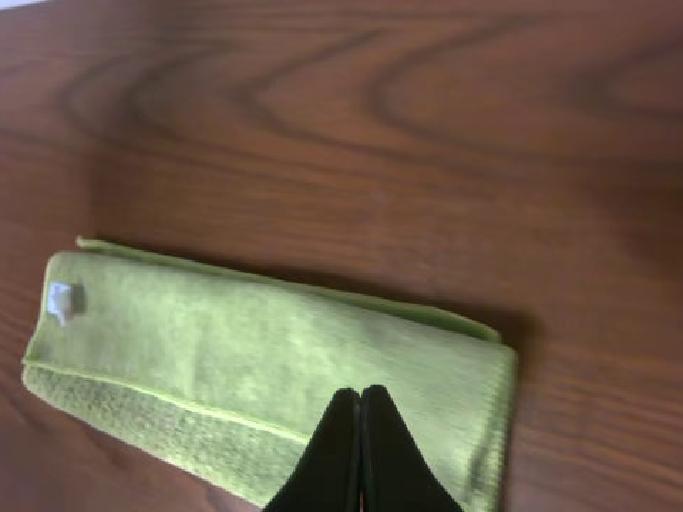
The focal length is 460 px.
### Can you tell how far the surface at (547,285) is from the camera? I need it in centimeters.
Approximately 20.1 centimeters.

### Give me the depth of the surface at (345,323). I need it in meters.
The depth is 0.230 meters.

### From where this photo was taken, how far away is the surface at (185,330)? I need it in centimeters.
Maybe 27.8 centimeters.

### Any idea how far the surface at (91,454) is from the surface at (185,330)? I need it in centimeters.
About 11.2 centimeters, straight-line.

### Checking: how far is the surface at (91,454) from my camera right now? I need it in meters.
Approximately 0.302 meters.

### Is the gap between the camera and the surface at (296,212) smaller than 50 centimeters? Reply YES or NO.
YES

